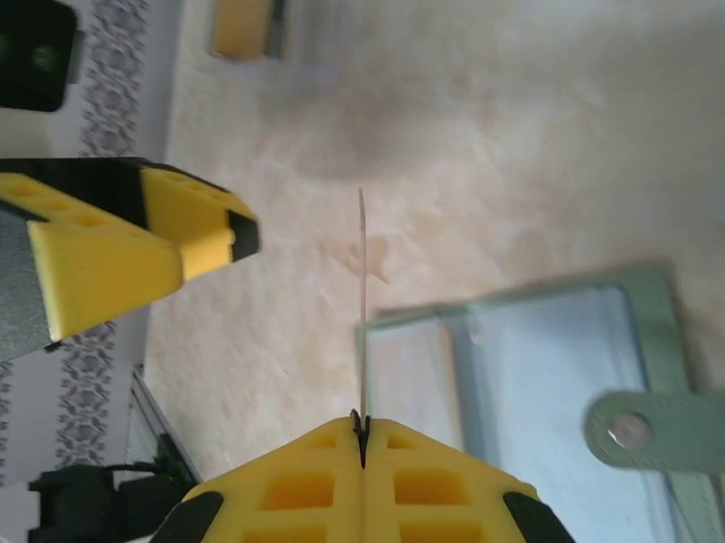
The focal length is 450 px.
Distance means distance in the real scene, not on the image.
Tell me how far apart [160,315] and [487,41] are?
1.909 ft

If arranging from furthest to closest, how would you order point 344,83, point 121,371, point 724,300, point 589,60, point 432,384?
point 121,371 > point 344,83 > point 432,384 > point 589,60 > point 724,300

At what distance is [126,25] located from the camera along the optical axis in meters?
0.65

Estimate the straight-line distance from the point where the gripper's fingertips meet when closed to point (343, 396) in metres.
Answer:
0.20

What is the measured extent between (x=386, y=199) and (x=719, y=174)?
0.16 meters

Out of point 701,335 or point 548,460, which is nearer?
point 701,335

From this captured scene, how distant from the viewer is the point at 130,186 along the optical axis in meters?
0.20

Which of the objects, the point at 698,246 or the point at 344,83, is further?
the point at 344,83

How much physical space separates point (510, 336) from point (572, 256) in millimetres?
43

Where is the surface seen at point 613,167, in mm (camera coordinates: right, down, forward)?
(92, -40, 162)

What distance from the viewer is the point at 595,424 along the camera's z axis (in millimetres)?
157

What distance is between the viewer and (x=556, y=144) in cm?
18.0

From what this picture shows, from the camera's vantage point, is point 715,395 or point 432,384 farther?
point 432,384

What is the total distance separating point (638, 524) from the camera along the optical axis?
14.9 centimetres

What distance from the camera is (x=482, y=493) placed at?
6.2cm

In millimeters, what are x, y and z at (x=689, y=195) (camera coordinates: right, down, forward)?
(106, -26, 143)

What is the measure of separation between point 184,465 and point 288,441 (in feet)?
0.83

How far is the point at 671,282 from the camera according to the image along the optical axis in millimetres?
146

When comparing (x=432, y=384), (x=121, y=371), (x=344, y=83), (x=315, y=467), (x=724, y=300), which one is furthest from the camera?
(x=121, y=371)

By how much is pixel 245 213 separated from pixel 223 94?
34.9 cm

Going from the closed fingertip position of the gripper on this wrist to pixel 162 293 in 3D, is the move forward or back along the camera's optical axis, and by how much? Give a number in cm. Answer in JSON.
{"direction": "forward", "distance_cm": 4.7}

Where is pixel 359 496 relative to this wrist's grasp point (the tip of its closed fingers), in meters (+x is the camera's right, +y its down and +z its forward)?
(-0.001, -0.005, -0.032)

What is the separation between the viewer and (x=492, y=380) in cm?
19.8

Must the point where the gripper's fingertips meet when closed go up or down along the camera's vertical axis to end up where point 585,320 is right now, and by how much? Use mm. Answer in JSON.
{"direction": "up", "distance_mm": 19}

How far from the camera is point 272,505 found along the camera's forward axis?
68mm

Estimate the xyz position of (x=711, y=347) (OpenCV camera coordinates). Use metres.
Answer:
(0.108, 0.022, 0.137)

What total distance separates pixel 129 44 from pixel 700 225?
76.5 cm
